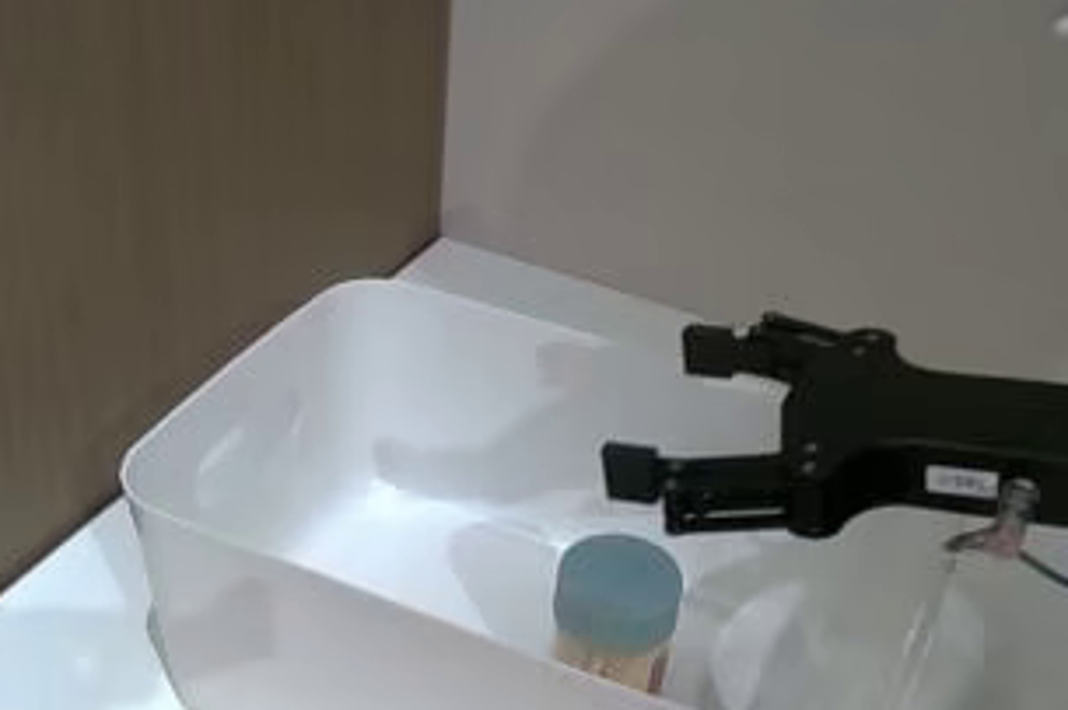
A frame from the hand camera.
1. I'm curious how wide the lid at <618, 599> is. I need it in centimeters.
Edge to edge, the lid at <618, 599> spans 5.0 centimetres.
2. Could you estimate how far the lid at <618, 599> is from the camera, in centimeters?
In this image, the depth of the lid at <618, 599> is roughly 53.5 centimetres.
